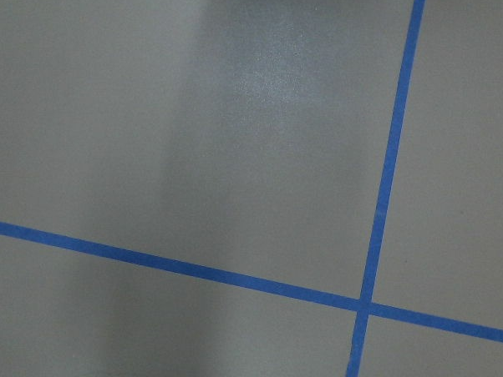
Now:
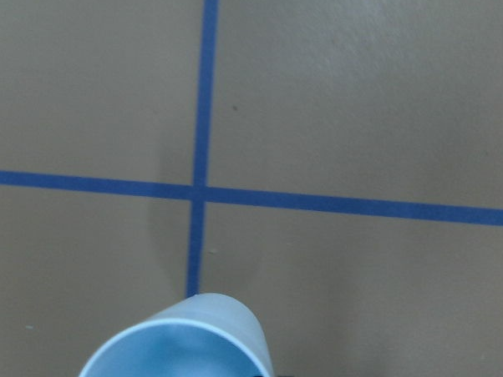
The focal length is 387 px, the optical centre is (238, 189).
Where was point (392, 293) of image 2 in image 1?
[17, 299]
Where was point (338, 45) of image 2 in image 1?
[14, 105]
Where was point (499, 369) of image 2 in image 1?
[85, 366]
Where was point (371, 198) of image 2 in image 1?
[15, 224]
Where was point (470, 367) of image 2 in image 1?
[65, 363]
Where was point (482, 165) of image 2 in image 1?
[99, 210]
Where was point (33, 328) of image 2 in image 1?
out of view
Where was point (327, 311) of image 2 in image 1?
out of view
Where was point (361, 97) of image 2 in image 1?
[23, 146]
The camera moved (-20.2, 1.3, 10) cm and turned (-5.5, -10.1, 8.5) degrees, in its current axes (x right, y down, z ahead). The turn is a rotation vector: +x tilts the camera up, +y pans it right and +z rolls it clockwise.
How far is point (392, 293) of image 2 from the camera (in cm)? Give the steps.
In image 1: (17, 299)
Lens distortion: small
Corrected for the turn = (17, 299) rotated by (5.5, 10.1, -8.5) degrees = (118, 277)
Parallax in x = 118 - 392 = -274 px
Pixels from centre = 118 - 238 = -120 px
Depth = (focal length · move right - pixels from centre · move ahead) / parallax = (387 · (-20.2) - (-120) · 10) / (-274) = (-7817.4 - (-1200)) / (-274) = -6617.4 / (-274) = 24.2 cm
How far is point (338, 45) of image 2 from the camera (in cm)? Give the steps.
In image 1: (14, 105)
Lens distortion: small
Corrected for the turn = (14, 105) rotated by (5.5, 10.1, -8.5) degrees = (82, 101)
Parallax in x = 82 - 338 = -256 px
Pixels from centre = 82 - 238 = -156 px
Depth = (focal length · move right - pixels from centre · move ahead) / parallax = (387 · (-20.2) - (-156) · 10) / (-256) = (-7817.4 - (-1560)) / (-256) = -6257.4 / (-256) = 24.4 cm
